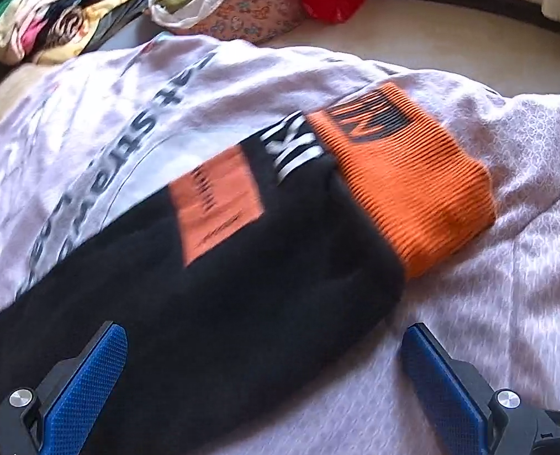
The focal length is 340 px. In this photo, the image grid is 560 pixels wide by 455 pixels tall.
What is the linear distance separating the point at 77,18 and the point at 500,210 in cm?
150.5

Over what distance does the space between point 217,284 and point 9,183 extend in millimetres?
347

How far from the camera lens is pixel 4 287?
7.46 inches

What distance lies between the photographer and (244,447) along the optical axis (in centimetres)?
9.8

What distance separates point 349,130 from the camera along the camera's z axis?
13.1cm

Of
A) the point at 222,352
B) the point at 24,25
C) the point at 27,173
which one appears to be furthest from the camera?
the point at 24,25

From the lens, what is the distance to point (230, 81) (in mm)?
188

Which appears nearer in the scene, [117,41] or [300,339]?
[300,339]

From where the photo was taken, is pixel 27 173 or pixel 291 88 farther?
pixel 27 173

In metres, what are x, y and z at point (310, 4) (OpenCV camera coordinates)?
(0.120, -0.821, 1.051)

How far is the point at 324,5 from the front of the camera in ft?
3.383

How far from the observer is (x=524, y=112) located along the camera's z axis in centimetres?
11.2

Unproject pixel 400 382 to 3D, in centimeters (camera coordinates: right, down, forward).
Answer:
(3.9, 4.9, 9.5)

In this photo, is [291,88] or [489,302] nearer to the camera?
[489,302]

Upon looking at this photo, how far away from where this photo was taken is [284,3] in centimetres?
104.4

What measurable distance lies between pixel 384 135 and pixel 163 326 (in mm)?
114

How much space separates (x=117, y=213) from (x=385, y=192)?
0.138m

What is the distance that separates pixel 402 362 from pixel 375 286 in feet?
0.087

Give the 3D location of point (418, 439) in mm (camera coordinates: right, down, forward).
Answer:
(43, 64, 82)

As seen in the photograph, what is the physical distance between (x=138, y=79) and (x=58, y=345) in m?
0.235

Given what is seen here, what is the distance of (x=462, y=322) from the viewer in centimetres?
9.5

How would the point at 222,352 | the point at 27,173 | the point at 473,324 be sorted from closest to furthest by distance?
the point at 473,324, the point at 222,352, the point at 27,173

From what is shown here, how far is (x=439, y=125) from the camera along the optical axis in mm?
118
